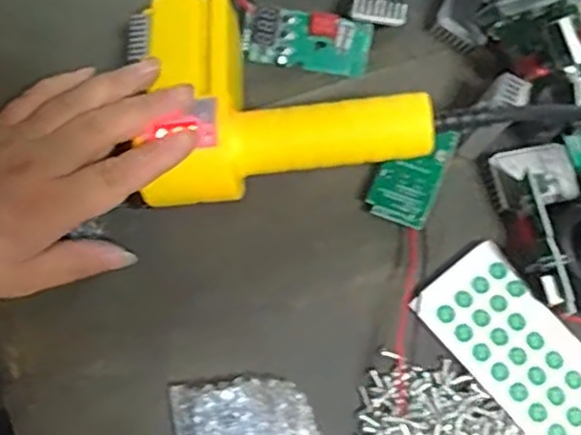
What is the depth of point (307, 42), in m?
0.418
